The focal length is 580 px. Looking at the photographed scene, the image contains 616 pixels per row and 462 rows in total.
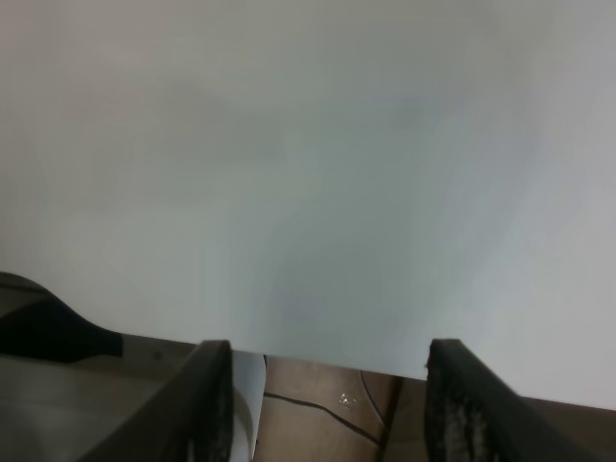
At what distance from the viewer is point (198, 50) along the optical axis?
11.19 inches

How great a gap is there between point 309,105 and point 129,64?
0.090 metres

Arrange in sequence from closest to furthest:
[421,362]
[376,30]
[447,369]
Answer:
[447,369], [376,30], [421,362]

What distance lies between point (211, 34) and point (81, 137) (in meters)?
0.083

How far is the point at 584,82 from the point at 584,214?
0.211ft

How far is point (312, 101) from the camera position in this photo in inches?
11.26

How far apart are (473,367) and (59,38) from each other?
0.264 m

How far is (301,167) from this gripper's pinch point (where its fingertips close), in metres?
0.184

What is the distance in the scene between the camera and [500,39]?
27.9 cm

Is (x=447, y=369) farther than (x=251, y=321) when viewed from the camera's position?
No

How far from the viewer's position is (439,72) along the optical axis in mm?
282

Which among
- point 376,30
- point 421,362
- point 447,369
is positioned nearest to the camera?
point 447,369

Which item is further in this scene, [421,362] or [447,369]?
[421,362]

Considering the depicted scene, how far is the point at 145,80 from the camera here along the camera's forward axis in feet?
0.943

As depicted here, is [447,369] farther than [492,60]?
No

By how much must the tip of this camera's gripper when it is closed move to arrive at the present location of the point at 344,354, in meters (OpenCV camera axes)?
(0.016, 0.033, 0.191)

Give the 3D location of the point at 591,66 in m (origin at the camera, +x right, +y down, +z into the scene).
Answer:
(0.137, -0.081, 0.281)

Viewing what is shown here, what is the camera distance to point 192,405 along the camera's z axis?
9.4cm

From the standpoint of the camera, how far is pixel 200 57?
28.5 centimetres

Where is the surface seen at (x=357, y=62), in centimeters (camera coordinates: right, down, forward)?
(2.5, -8.4, 28.2)

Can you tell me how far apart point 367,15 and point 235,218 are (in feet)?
0.388

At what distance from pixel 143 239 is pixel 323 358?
4.50 inches

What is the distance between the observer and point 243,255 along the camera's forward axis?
0.303 m

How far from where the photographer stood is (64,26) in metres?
0.284

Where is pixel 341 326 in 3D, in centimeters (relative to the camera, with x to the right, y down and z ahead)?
(1.9, 4.9, 30.8)

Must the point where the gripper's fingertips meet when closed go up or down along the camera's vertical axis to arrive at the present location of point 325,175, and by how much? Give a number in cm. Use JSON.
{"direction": "up", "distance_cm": 6.1}

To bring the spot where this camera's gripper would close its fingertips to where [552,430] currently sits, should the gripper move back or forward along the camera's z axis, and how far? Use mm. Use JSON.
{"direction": "back", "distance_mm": 36}
